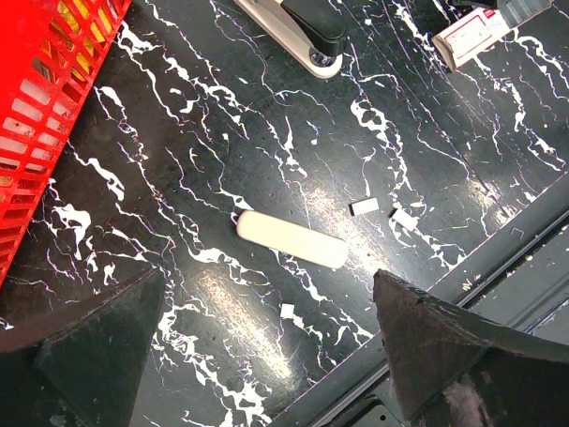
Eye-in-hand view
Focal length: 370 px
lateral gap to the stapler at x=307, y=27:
right by 33 millimeters
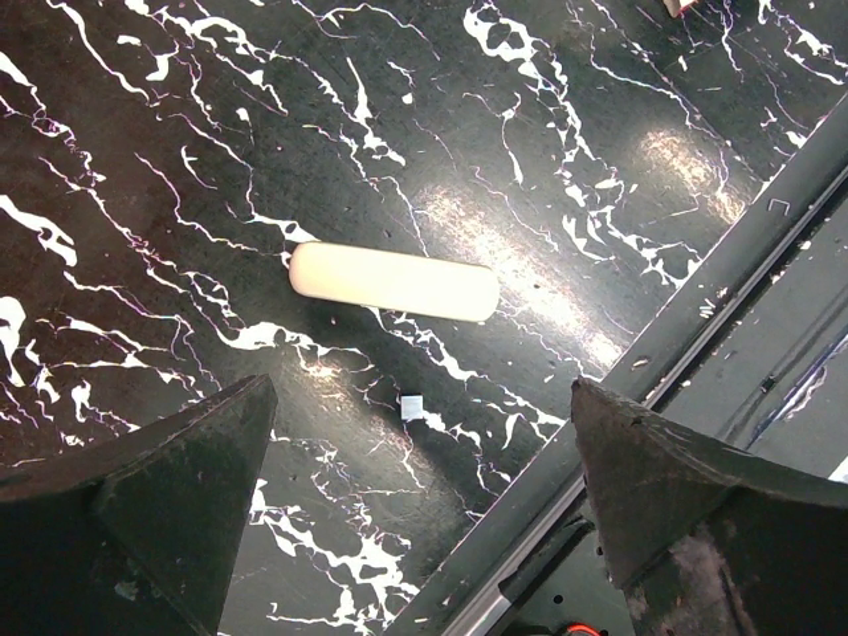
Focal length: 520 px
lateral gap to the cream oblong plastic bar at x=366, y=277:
left by 28 millimeters
